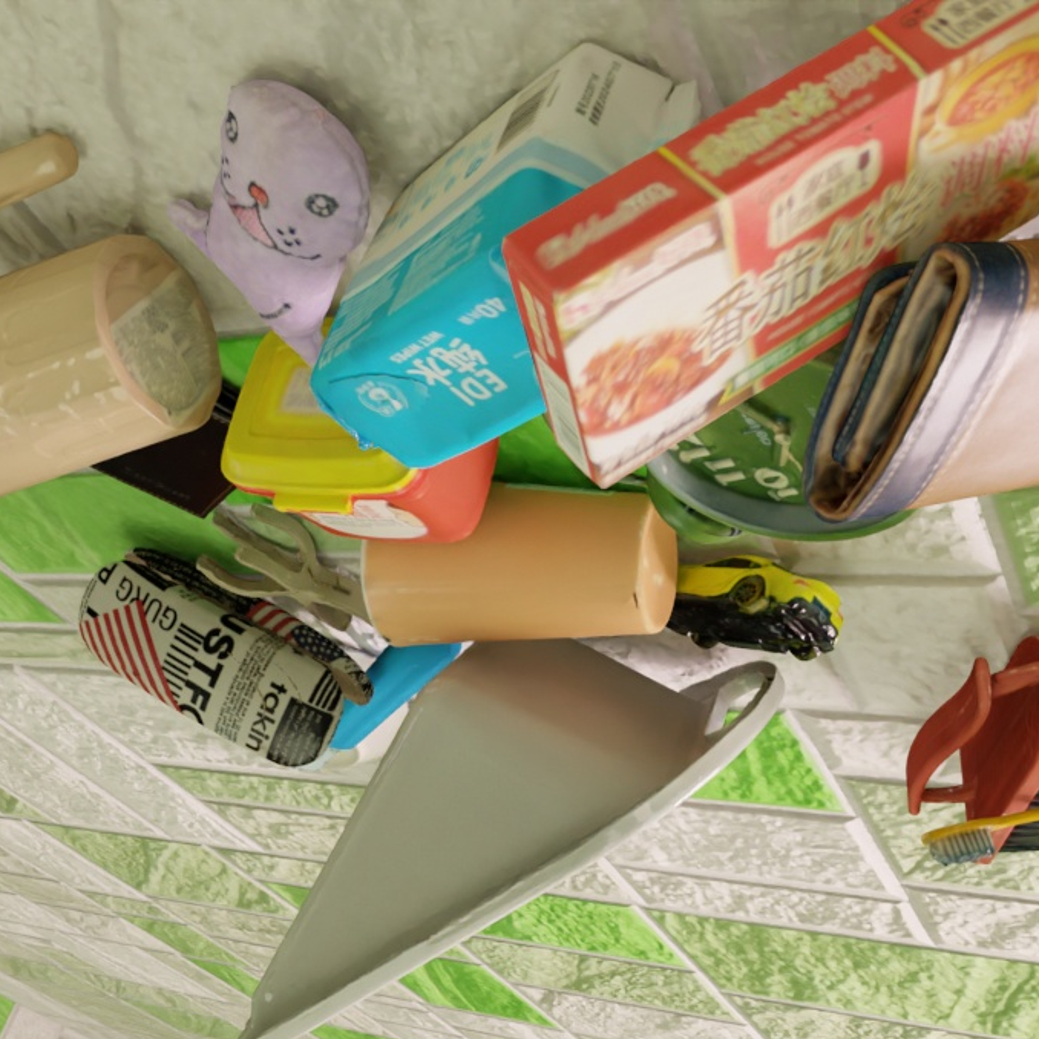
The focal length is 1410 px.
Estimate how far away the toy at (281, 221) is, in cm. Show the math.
Edges: (245, 80), (307, 364)
Real span parallel to the image plane ~ 10.0 cm
Span in the image = sqrt((307 - 245)**2 + (364 - 80)**2) = 291 px
Distance from the camera = focal length * real span / span in the image = 1410 * 10.0 / 291 = 48.5 cm
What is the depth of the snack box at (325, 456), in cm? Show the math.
Edges: (235, 405), (480, 520)
Real span parallel to the image plane ~ 10.7 cm
Span in the image = sqrt((480 - 235)**2 + (520 - 405)**2) = 271 px
Distance from the camera = focal length * real span / span in the image = 1410 * 10.7 / 271 = 55.7 cm
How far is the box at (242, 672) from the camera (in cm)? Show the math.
Edges: (91, 578), (340, 722)
Real span parallel to the image plane ~ 15.9 cm
Span in the image = sqrt((340 - 91)**2 + (722 - 578)**2) = 288 px
Distance from the camera = focal length * real span / span in the image = 1410 * 15.9 / 288 = 77.8 cm
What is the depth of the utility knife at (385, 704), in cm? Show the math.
Edges: (429, 645), (308, 770)
Real span parallel to the image plane ~ 10.1 cm
Span in the image = sqrt((429 - 308)**2 + (770 - 645)**2) = 174 px
Distance from the camera = focal length * real span / span in the image = 1410 * 10.1 / 174 = 81.8 cm
